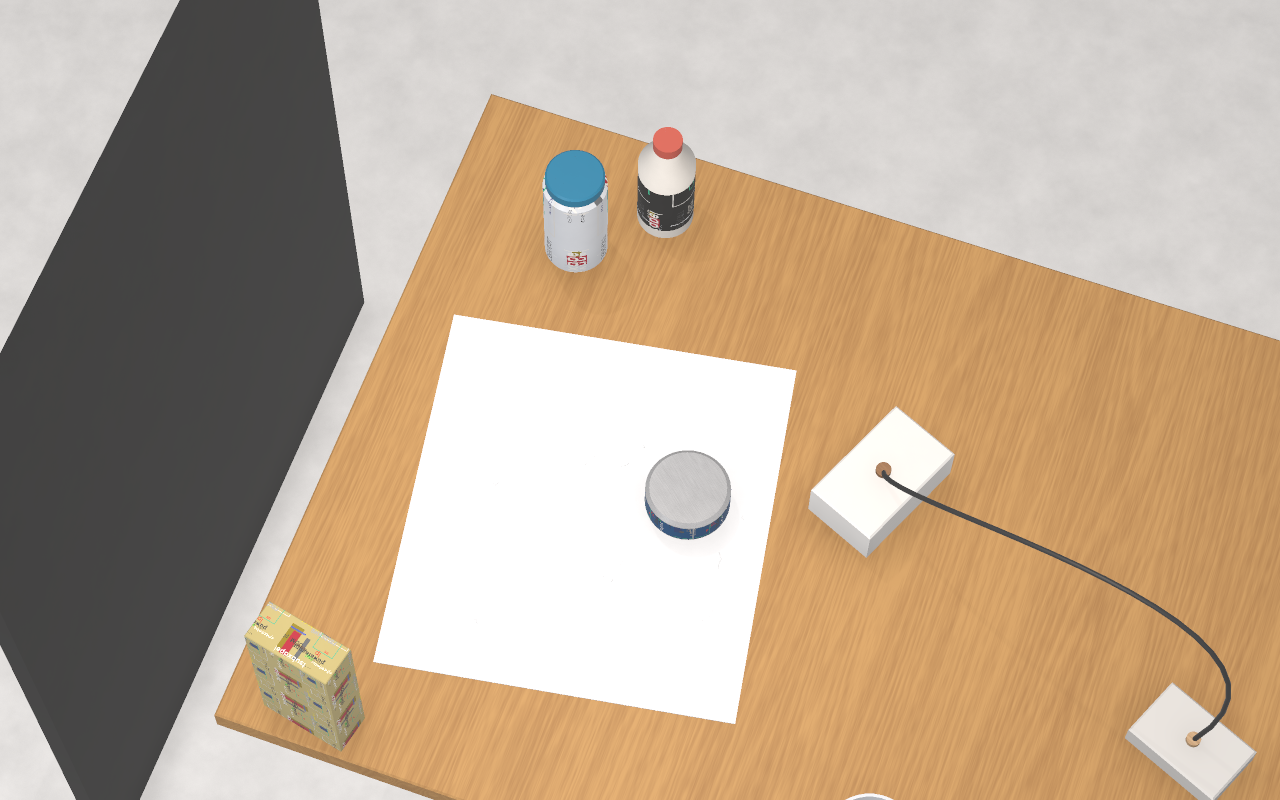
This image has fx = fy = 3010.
Query: How far does the can at [687, 495] lie from the point of view of this shot?
Result: Approximately 9.7 feet.
Query: I'd like the distance from the camera to the point at [1249, 545].
Result: The camera is 9.8 feet from the point at [1249, 545].
Query: What's the depth to the jar at [575, 211]?
Result: It's 9.8 feet away.
Query: Tell me the distance from the camera to the bottle at [666, 184].
Result: Looks like 9.9 feet.
Query: For the point at [1147, 486] and the point at [327, 12], whose distance to the camera is larger?
Result: The point at [327, 12] is further away.
